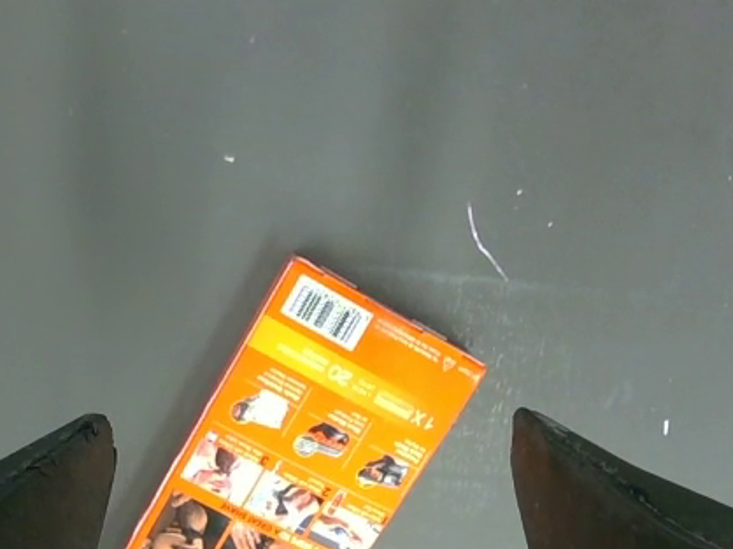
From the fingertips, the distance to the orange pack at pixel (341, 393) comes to 5.9 inches.
